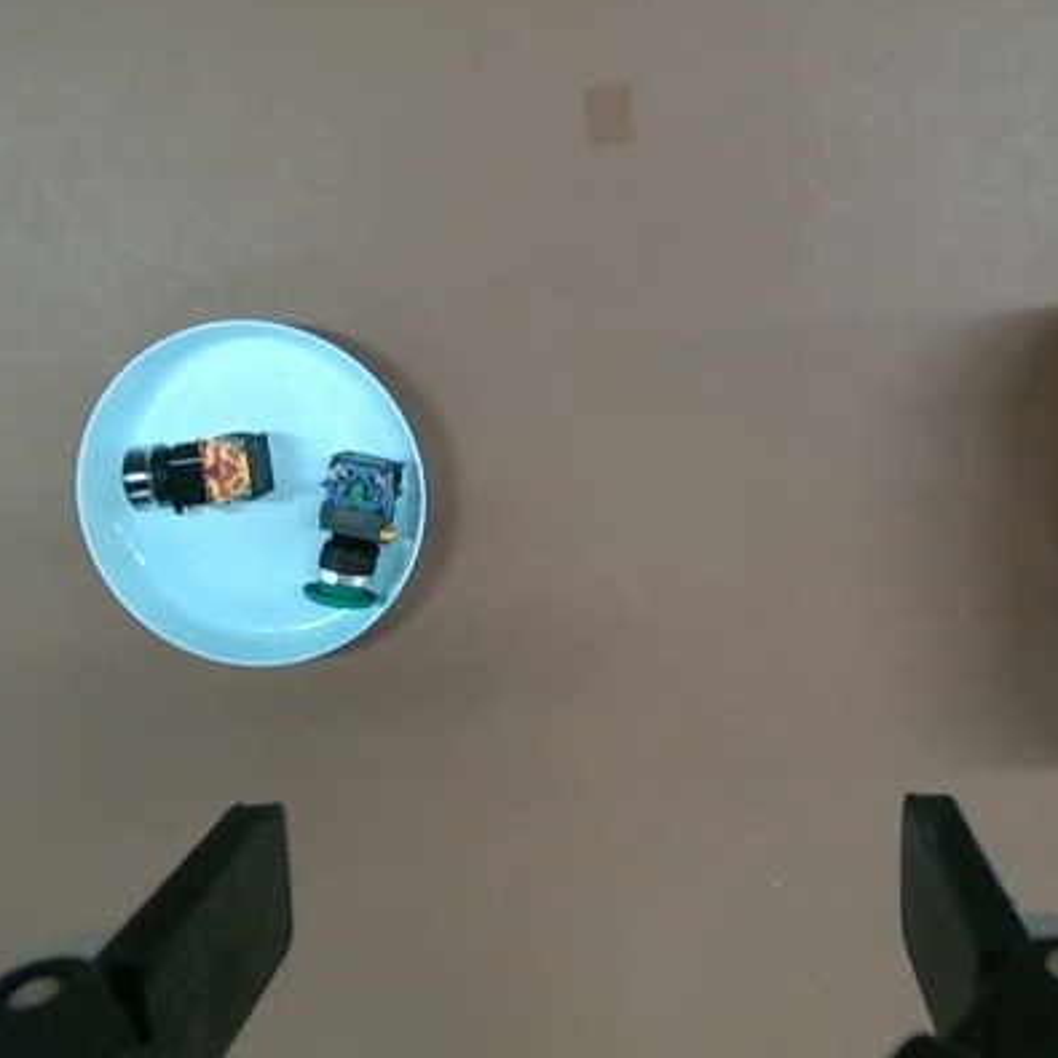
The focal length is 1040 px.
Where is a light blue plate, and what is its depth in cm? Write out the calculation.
Position in the image: (215, 577)
Edge pixels: (79, 494), (424, 494)
Apparent size = 424 − 79 = 345 px
Real size ≈ 18.4 cm
Depth = focal length × real size / apparent size = 1040 × 18.4 / 345 = 55.5 cm
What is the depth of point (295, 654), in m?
0.56
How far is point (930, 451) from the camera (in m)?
0.56
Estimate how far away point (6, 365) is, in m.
0.56
